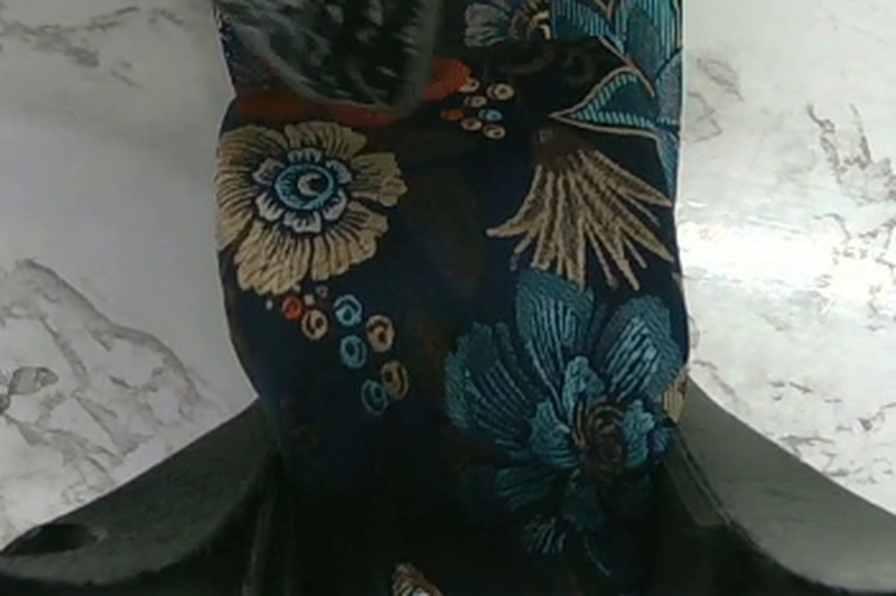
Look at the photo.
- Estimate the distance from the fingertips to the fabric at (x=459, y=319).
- 5.7 centimeters
